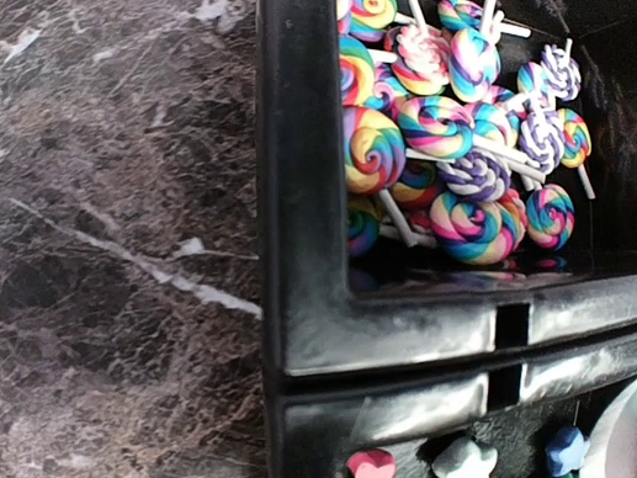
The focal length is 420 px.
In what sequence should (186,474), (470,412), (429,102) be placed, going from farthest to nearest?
(186,474) > (429,102) > (470,412)

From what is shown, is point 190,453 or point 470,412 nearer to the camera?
point 470,412

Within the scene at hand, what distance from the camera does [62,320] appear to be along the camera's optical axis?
13.8cm

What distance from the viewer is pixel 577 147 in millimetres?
151

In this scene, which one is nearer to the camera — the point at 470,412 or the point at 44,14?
the point at 470,412

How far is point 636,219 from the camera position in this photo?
14.3cm

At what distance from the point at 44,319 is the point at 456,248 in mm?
149

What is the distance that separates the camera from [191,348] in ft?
0.501

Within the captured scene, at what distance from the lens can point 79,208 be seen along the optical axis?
145 mm

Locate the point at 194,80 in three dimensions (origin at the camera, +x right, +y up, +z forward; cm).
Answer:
(-5.2, 6.7, 16.5)

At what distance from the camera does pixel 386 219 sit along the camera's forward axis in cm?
12.7

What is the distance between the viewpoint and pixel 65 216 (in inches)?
5.64

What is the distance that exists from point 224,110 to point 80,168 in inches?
2.50

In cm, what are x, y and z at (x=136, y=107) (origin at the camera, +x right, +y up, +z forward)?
(-7.4, 5.4, 15.6)

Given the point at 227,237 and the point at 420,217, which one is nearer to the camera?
the point at 420,217

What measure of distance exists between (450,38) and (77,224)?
15.3 centimetres

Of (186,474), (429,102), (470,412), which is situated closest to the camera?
(470,412)

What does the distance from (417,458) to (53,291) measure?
0.150 meters

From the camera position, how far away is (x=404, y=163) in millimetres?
118

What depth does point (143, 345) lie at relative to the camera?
0.147 meters

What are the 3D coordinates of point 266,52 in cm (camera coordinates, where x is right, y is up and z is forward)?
(-0.8, 2.9, 6.0)

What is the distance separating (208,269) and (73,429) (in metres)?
0.085

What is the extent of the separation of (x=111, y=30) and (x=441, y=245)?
0.532 feet
